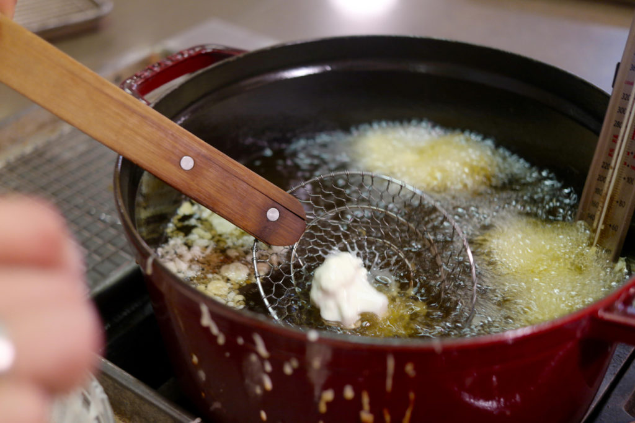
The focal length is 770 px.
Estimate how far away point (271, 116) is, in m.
0.59
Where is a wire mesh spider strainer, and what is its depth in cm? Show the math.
Position in the image: (374, 238)
Endpoints: (254, 247), (467, 243)
Apparent size = sqrt((467 - 254)^2 + (247 - 243)^2) = 213 px
Real size: about 13.7 cm
Distance from the camera = focal length * real size / apparent size = 770 * 13.7 / 213 = 49.5 cm
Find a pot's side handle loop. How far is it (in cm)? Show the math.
Position in the image: (175, 69)
Endpoints: (123, 88), (244, 51)
Apparent size = sqrt((244 - 123)^2 + (88 - 51)^2) = 127 px
Real size: about 8.6 cm
Distance from the camera = focal length * real size / apparent size = 770 * 8.6 / 127 = 52.1 cm
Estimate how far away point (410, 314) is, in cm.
45.0
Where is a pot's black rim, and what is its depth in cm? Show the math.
Position in the image: (358, 340)
Endpoints: (122, 218), (632, 279)
Apparent size = sqrt((632 - 122)^2 + (279 - 218)^2) = 514 px
Real size: about 23.5 cm
Distance from the camera = focal length * real size / apparent size = 770 * 23.5 / 514 = 35.2 cm
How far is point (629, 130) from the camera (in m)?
0.44
